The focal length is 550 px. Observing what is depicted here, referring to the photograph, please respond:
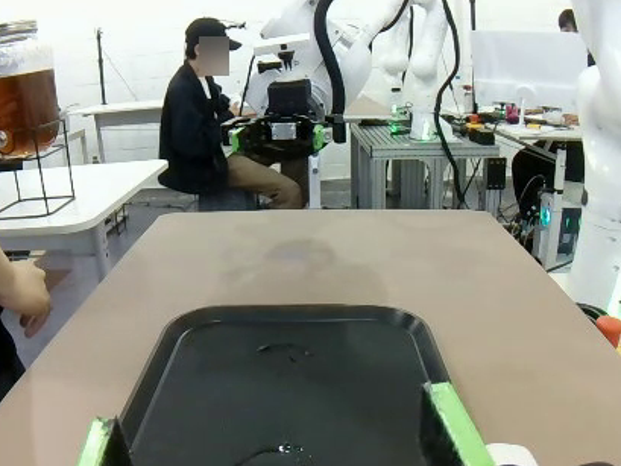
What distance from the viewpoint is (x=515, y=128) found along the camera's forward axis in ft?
8.24

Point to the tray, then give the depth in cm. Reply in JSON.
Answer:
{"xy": [363, 374], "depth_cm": 48.7}

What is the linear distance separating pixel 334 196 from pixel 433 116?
1615 millimetres

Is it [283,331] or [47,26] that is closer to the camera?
[283,331]

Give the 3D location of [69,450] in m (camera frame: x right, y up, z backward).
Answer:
(-0.187, -0.169, -0.374)

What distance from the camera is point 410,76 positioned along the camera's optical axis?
7.831 feet

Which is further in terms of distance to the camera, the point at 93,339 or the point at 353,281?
the point at 353,281

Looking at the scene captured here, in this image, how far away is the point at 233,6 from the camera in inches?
150.04

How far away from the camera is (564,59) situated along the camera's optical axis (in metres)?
2.22

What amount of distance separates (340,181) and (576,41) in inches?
85.98

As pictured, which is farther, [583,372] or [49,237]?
[49,237]

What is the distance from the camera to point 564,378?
0.47 metres

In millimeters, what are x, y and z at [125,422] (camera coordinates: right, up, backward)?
(-144, -148, -392)

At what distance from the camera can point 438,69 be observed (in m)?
2.32

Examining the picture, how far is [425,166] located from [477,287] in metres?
2.19

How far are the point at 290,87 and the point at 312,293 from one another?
0.27 metres

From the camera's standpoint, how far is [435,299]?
0.63 meters

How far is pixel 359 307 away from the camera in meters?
0.58
